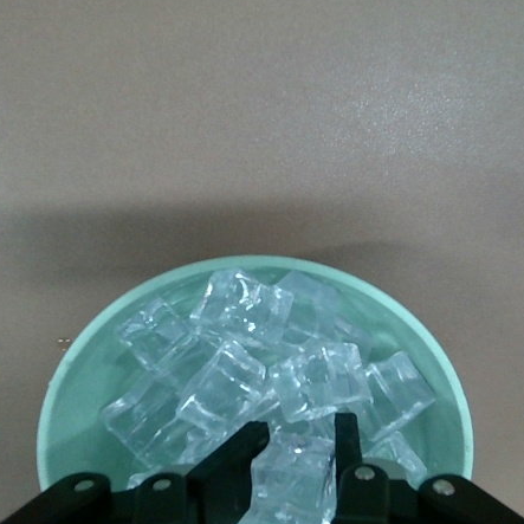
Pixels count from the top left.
Prompt: what's the real distance the green bowl at 96,370 to the ice at 322,380
Use centimeters.
Response: 7.5 cm

Prompt: To pick up the ice at 322,380, how wide is it across? Use centimeters.
Response: 3.2 cm

